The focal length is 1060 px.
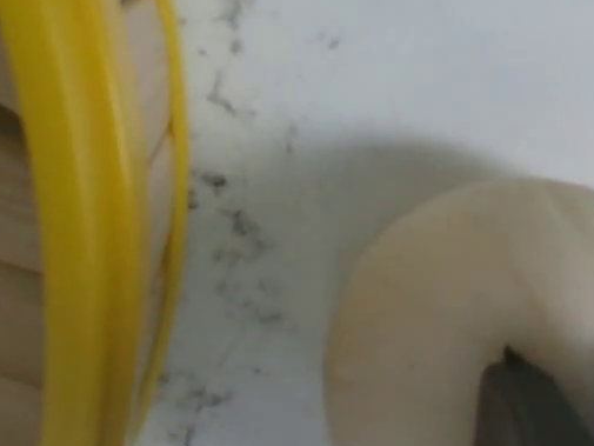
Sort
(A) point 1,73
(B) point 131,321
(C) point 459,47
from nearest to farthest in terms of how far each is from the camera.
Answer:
(B) point 131,321 → (A) point 1,73 → (C) point 459,47

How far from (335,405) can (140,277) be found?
4.9cm

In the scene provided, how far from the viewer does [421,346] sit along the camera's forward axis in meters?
0.13

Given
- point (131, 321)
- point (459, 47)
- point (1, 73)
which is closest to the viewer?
point (131, 321)

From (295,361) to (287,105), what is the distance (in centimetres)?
3.9

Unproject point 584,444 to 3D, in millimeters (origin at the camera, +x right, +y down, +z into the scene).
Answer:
(24, 19, 97)

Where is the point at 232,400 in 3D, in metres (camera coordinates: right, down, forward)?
(-0.010, 0.027, 0.164)

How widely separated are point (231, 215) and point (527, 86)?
4.5 centimetres

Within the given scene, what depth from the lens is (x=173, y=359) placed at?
16.3cm

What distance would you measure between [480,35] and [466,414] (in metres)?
0.05

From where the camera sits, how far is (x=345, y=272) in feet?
0.52

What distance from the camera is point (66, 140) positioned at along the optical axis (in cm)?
8.7

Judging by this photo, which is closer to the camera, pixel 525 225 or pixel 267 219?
pixel 525 225

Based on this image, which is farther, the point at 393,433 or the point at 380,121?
the point at 380,121

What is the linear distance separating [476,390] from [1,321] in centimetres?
5.8

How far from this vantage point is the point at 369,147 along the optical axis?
153 millimetres

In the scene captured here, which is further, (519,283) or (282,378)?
(282,378)

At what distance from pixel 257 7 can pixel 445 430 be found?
0.06 metres

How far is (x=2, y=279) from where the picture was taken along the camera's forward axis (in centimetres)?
13.0

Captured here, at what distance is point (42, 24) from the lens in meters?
0.09

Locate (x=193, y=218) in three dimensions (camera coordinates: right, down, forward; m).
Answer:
(-0.015, -0.001, 0.157)

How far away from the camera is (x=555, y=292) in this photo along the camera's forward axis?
12.5 cm

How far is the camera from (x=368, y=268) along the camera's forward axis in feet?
0.45
